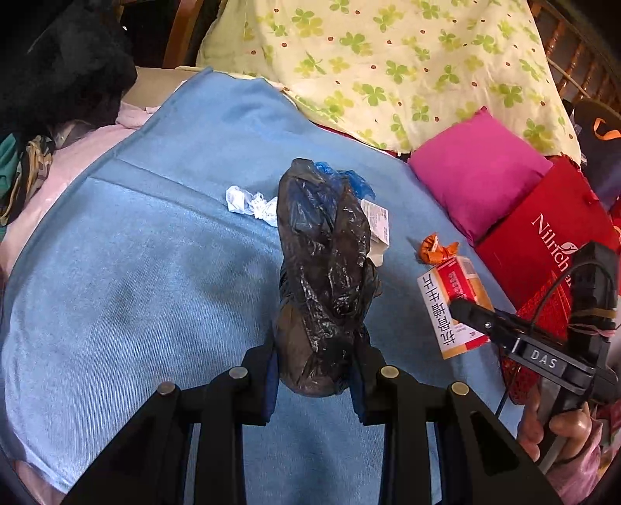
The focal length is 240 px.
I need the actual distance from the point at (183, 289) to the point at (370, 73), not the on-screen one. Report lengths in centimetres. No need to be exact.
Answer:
~93 centimetres
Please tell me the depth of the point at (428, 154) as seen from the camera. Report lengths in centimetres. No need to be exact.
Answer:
~57 centimetres
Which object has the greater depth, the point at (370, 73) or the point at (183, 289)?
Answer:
The point at (370, 73)
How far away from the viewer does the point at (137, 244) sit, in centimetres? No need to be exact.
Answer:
~18 centimetres
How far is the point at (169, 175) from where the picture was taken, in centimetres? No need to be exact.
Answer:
~25 centimetres
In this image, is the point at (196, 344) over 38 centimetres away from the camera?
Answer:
No
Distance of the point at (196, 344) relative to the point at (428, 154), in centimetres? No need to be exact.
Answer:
~70 centimetres
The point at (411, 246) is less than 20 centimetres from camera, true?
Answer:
No
